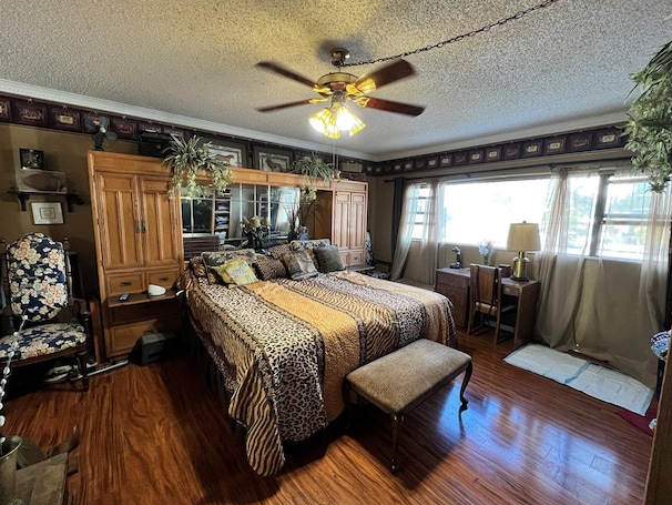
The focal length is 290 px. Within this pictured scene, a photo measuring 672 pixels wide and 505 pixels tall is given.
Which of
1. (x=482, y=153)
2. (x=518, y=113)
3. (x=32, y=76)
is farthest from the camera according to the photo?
(x=482, y=153)

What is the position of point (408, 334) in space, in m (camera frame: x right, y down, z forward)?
(0.61, 0.69, 2.40)

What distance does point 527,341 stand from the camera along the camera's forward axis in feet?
11.3

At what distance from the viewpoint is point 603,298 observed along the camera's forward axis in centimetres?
307

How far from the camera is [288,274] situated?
11.0 feet

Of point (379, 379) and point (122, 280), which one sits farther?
point (122, 280)

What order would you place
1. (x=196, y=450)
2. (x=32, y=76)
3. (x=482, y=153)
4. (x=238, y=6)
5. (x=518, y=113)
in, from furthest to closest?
(x=482, y=153) > (x=518, y=113) > (x=32, y=76) > (x=196, y=450) > (x=238, y=6)

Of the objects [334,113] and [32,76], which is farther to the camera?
[32,76]

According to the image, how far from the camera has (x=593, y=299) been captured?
3.14 m

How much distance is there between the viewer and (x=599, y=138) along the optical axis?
9.80 feet

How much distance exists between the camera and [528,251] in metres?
3.26

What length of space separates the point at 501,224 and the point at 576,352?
1.71 meters

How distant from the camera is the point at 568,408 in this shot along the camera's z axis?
2290mm

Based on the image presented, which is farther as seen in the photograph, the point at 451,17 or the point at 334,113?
the point at 334,113

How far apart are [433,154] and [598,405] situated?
3.61m

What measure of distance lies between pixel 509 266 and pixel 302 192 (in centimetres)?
289

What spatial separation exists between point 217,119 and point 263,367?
2.97 meters

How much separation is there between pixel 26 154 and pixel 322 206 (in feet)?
10.4

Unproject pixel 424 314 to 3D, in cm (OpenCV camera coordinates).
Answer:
(79, 55, 256)

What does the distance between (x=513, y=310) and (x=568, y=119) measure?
2203mm

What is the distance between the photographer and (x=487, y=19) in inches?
61.0

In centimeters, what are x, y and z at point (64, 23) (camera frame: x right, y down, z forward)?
(-156, -132, 164)

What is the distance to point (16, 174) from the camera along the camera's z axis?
258 centimetres
